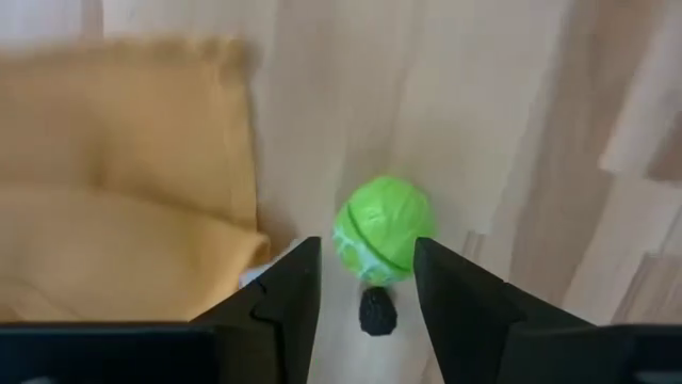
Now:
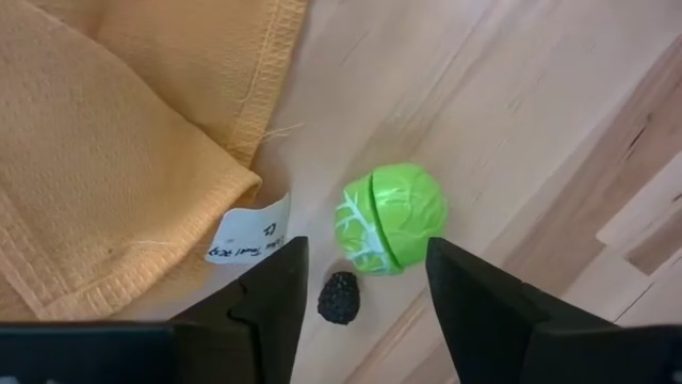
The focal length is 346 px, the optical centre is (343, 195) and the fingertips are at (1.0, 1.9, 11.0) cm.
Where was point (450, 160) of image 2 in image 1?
[420, 156]
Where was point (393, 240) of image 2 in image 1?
[385, 250]
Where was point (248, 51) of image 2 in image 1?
[215, 146]
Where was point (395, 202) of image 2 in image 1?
[372, 219]
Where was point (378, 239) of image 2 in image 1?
[371, 254]
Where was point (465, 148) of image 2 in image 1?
[428, 140]
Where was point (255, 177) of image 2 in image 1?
[261, 238]
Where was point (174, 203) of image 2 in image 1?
[205, 282]
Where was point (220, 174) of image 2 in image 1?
[234, 247]
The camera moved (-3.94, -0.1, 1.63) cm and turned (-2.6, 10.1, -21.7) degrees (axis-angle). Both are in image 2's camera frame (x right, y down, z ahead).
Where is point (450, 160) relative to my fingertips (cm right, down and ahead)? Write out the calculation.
Same point in image 1: (420, 156)
Lens distortion: small
With the camera's turn undone = (420, 156) rotated by (2.6, -10.1, 21.7) degrees = (371, 161)
Disparity in x = 371 - 450 = -79 px
Pixels from centre = 371 - 343 = 28 px
Depth = (focal length * move right - pixels from centre * move ahead) / disparity = (346 * (-3.94) - 28 * 1.63) / (-79) = (-1363.24 - 45.64) / (-79) = -1408.88 / (-79) = 17.8 cm
Right of the camera = (x - centre x) * depth / focal length = (450 - 343) * 17.8 / 346 = 5.5 cm
Down from the camera = (y - centre y) * depth / focal length = (160 - 195) * 17.8 / 346 = -1.8 cm
Offset = (right, down, depth) - fingertips = (5.5, -1.8, 17.8) - (1.0, 1.9, 11.0) = (4.5, -3.7, 6.8) cm
Between the fingers? no
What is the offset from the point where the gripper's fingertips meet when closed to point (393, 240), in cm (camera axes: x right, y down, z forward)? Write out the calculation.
Same point in image 1: (385, 250)
Lens distortion: small
With the camera's turn undone = (385, 250) rotated by (2.6, -10.1, 21.7) degrees = (305, 234)
Disparity in x = 305 - 393 = -88 px
Pixels from centre = 305 - 343 = -38 px
Depth = (focal length * move right - pixels from centre * move ahead) / disparity = (346 * (-3.94) - (-38) * 1.63) / (-88) = (-1363.24 - (-61.94)) / (-88) = -1301.3 / (-88) = 14.8 cm
Right of the camera = (x - centre x) * depth / focal length = (393 - 343) * 14.8 / 346 = 2.1 cm
Down from the camera = (y - centre y) * depth / focal length = (240 - 195) * 14.8 / 346 = 1.9 cm
Offset = (right, down, depth) - fingertips = (2.1, 1.9, 14.8) - (1.0, 1.9, 11.0) = (1.1, 0.0, 3.8) cm
Between the fingers? no
